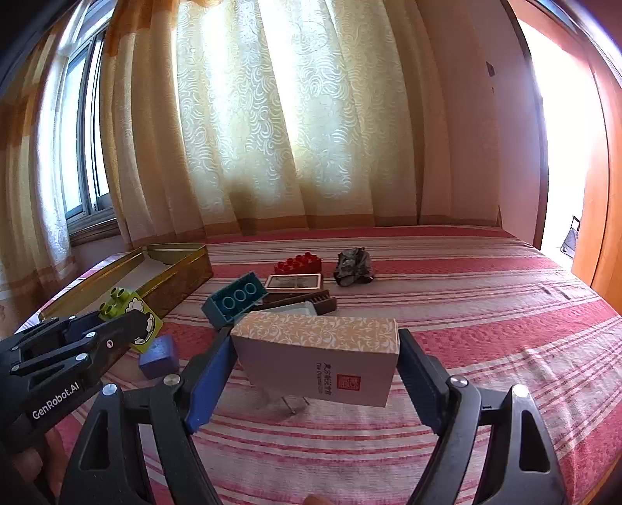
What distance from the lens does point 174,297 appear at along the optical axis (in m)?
0.284

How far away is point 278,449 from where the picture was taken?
0.120 metres

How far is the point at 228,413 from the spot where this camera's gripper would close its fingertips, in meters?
0.099

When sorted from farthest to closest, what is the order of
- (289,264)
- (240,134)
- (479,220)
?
1. (479,220)
2. (240,134)
3. (289,264)

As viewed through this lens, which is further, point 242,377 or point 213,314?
point 213,314

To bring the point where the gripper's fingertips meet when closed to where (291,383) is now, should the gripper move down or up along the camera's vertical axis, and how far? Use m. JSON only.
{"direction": "down", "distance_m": 0.021}

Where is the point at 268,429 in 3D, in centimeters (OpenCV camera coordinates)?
(-3.2, 11.2, 13.5)

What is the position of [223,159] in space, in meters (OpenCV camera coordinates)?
(-0.220, -0.265, 0.509)

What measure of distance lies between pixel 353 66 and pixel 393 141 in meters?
0.203

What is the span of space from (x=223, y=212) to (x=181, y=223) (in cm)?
13.1

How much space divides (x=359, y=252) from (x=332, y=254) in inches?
3.71

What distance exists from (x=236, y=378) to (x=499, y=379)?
0.738ft

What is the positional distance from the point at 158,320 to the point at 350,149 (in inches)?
17.79

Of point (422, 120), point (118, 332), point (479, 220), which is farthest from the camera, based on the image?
point (479, 220)

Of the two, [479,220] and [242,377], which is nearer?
[242,377]

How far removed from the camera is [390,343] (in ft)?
0.308

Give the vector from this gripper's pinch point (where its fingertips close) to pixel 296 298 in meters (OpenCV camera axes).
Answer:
(-0.021, -0.002, 0.135)

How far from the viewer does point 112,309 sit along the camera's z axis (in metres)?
0.117

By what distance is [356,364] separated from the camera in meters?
0.094

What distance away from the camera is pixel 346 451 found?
117mm

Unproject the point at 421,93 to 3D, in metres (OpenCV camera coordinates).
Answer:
(0.225, -0.364, 0.363)

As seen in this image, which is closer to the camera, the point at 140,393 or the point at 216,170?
the point at 140,393

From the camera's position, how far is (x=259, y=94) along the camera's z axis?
38.6 cm

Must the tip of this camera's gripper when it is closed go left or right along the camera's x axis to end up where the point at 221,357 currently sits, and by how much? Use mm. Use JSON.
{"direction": "left", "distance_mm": 41}

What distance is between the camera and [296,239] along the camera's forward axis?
497mm

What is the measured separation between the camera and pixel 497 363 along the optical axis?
6.07 inches

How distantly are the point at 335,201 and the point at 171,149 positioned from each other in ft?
1.355
